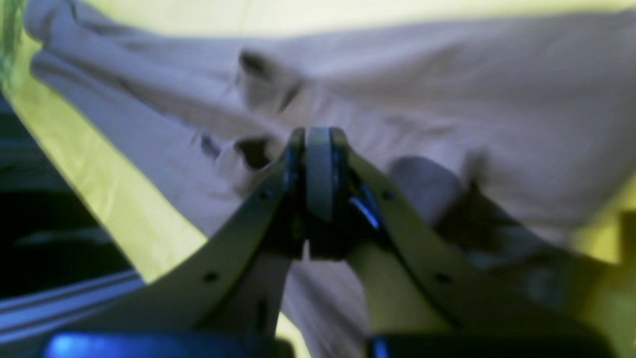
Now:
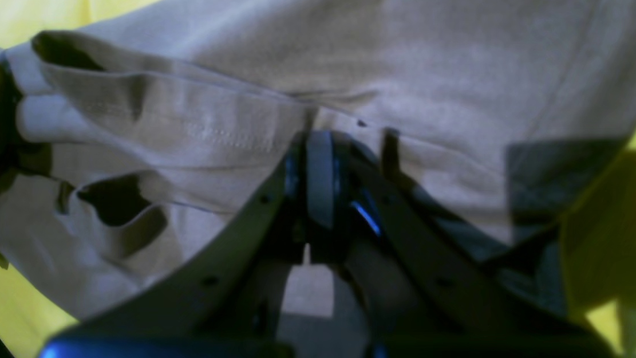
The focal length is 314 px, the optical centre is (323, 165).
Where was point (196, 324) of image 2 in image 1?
on the gripper
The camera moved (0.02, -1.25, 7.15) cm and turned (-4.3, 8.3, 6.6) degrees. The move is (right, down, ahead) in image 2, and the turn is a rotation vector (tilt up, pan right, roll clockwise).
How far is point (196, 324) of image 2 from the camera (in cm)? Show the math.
Same point in image 1: it moves with the camera, so can't triangulate
Estimated depth ≈ 4.7 cm
